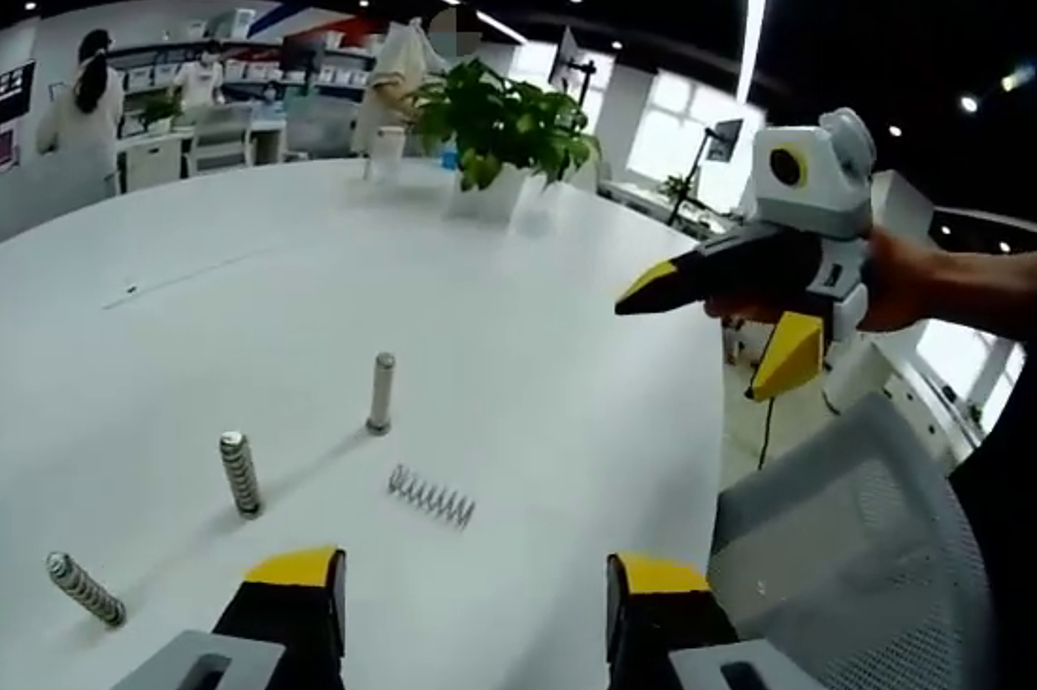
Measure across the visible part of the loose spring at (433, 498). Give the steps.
True size ≈ 5.3 cm
Edges: (391, 477), (470, 517)
Apparent size = √((470 − 391)² + (517 − 477)²) = 89 px
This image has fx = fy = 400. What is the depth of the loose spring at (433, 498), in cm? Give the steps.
Depth = focal length × true size ÷ apparent size = 400 × 5.3 ÷ 89 = 23.8 cm
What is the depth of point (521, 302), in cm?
47.9
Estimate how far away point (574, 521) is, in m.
0.236
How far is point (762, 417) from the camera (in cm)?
213.3
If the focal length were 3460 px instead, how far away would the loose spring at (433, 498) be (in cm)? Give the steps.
Depth = focal length × true size ÷ apparent size = 3460 × 5.3 ÷ 89 = 206.0 cm
